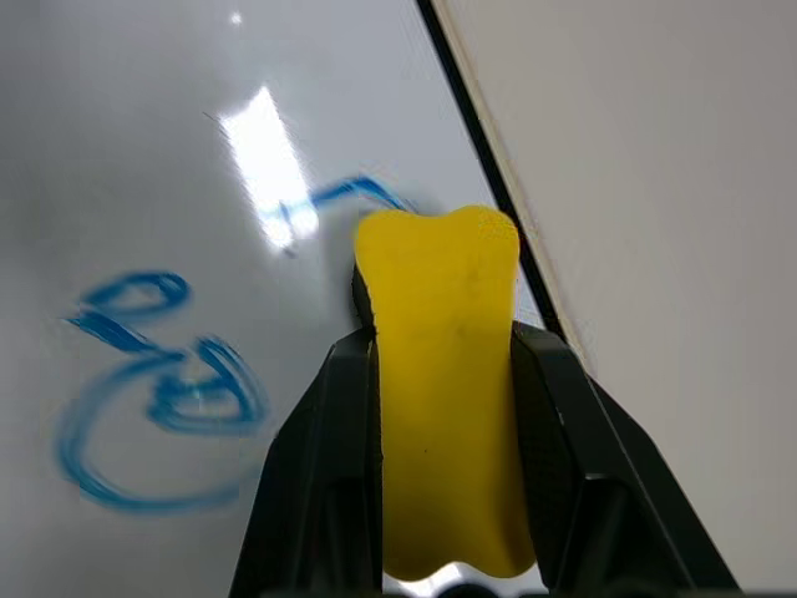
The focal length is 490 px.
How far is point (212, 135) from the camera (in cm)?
11.3
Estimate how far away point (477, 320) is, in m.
0.089
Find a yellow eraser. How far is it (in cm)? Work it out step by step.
Position in the image: (443, 375)
Endpoints: (435, 216), (453, 561)
Span in the image = sqrt((453 - 435)**2 + (561 - 216)**2) = 345 px
Physical span ~ 6.0 cm
Depth = focal length * physical span / span in the image = 490 * 6.0 / 345 = 8.5 cm
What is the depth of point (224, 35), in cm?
11.6
